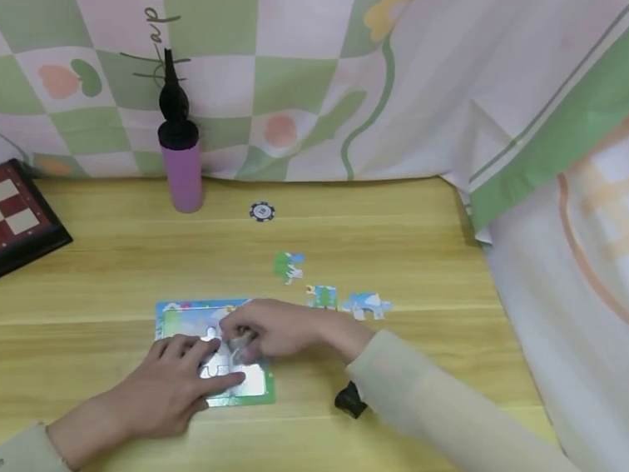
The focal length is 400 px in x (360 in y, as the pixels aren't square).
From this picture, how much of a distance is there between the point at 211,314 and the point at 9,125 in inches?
14.91

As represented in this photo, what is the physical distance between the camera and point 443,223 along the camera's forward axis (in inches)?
26.57

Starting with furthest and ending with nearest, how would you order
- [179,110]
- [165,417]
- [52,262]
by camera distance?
[52,262] > [179,110] > [165,417]

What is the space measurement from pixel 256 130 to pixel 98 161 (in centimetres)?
24.0

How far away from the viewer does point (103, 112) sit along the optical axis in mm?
465

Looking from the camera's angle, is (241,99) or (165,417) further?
(241,99)

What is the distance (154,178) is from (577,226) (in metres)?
0.57

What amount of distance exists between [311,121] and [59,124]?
1.051ft

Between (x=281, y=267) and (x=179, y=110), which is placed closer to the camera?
(x=179, y=110)

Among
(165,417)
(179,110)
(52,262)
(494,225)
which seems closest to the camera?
(165,417)

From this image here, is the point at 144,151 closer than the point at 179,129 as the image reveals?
No

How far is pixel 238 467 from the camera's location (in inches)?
16.93

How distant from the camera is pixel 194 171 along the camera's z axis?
538 mm

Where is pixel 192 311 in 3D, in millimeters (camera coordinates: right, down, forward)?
(-164, 114, 511)

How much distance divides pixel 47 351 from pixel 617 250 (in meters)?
0.64

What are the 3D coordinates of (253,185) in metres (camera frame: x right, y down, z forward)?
(-0.101, -0.092, 0.648)

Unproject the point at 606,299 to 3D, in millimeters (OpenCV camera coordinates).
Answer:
(302, 77, 487)

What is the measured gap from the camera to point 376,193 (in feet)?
2.25

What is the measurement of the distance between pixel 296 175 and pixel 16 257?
0.43 meters

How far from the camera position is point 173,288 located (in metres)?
0.53

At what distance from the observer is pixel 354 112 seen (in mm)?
542

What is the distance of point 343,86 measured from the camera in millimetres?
472

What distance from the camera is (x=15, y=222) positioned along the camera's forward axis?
47.8 cm
